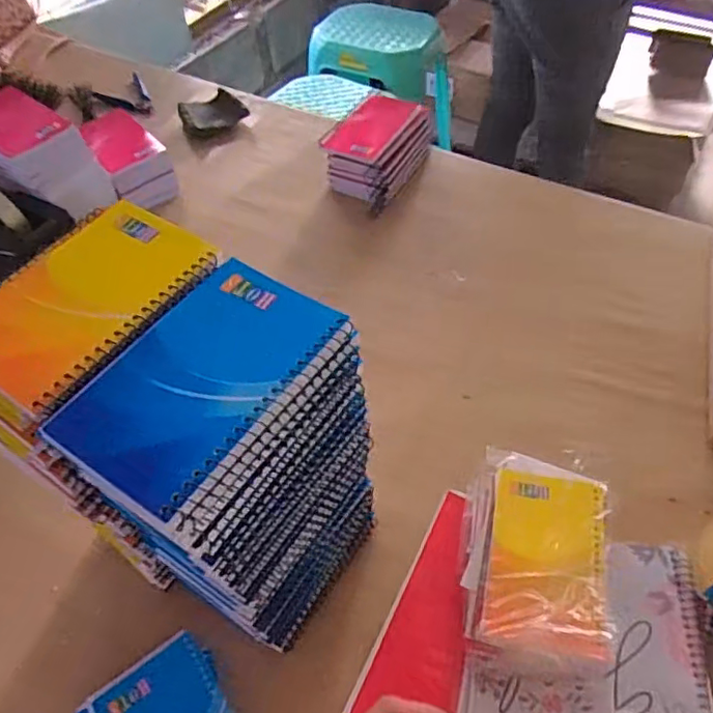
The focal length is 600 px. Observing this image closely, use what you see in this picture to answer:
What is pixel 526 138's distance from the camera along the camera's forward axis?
4.925 ft

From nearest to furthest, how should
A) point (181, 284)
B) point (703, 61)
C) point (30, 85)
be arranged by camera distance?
point (181, 284) → point (30, 85) → point (703, 61)

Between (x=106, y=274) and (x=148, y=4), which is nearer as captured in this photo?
(x=106, y=274)

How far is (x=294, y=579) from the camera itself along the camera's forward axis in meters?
0.408

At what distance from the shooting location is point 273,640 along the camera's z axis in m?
0.419

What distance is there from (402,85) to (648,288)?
2.915ft

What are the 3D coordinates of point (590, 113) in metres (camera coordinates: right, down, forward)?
(0.549, -0.571, 1.415)

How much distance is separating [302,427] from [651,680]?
1.029 ft

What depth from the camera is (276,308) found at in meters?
0.316

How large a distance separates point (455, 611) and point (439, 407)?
19.4 cm

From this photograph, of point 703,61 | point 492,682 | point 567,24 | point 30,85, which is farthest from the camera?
point 703,61

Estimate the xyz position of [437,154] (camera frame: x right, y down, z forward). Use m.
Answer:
(0.113, -0.279, 0.834)

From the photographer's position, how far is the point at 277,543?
354 mm

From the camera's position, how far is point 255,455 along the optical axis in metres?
0.280

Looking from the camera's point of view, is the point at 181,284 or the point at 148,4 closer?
the point at 181,284

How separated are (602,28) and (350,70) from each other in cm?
60.3

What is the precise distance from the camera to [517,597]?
1.396 ft

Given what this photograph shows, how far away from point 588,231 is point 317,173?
1.383 ft

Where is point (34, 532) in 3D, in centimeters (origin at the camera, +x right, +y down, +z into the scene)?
(-27.7, 15.1, 51.9)

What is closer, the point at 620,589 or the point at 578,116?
the point at 620,589

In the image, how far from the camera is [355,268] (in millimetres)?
696

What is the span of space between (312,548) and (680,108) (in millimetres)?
1780

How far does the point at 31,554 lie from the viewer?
51.4cm
